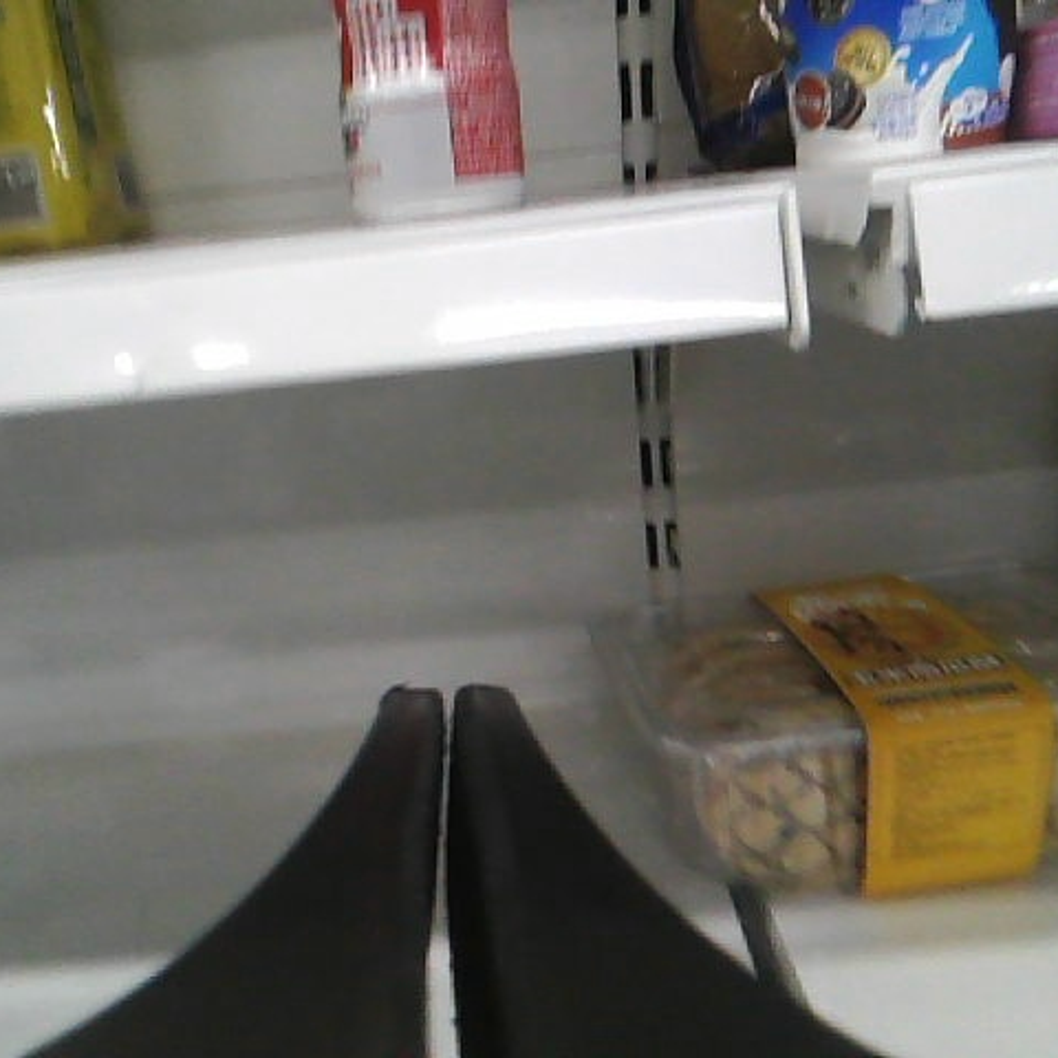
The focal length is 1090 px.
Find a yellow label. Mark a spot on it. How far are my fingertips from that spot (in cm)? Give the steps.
Where the fingertips would meet: at (452, 767), depth ≈ 12.0 cm
Yellow label: at (962, 726), depth ≈ 42.4 cm
Forward = object depth − fingertip depth = 42.4 − 12.0 = 30.4 cm
Right of the fingertips ≈ 19.7 cm
Down from the fingertips ≈ 5.9 cm
Straight-line distance = √(forward² + right² + down²) = √(30.4² + 19.7² + 5.9²) = 36.7 cm
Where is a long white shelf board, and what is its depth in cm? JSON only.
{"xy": [702, 258], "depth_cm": 25.2}
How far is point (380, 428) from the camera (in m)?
0.634
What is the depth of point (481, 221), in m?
0.262
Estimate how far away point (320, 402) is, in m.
0.633
